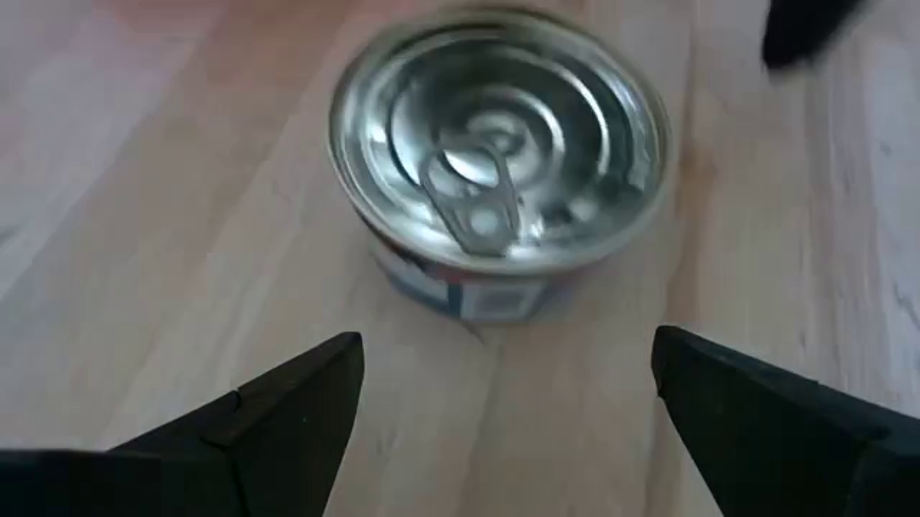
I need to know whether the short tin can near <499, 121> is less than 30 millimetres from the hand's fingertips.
nope
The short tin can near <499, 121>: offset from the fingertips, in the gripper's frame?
left: 1 millimetre; up: 49 millimetres; forward: 29 millimetres
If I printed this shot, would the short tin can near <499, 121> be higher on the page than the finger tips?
yep
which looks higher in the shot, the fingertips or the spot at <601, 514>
the fingertips
